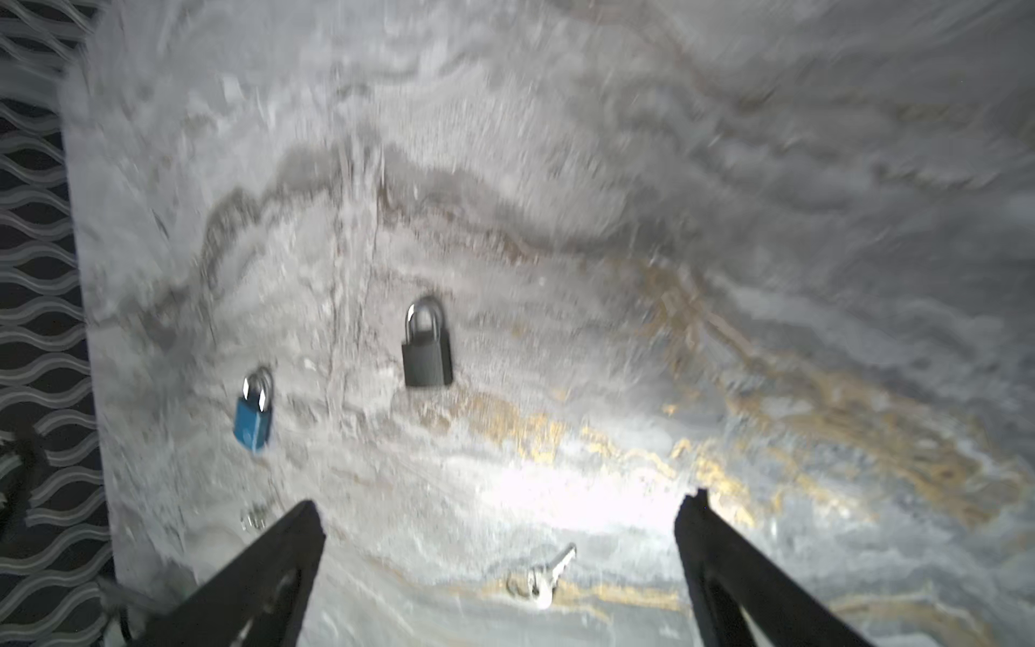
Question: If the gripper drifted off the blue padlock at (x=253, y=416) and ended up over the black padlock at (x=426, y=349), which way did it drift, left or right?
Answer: Right.

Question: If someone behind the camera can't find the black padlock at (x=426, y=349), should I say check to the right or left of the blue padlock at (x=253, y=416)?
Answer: Right.

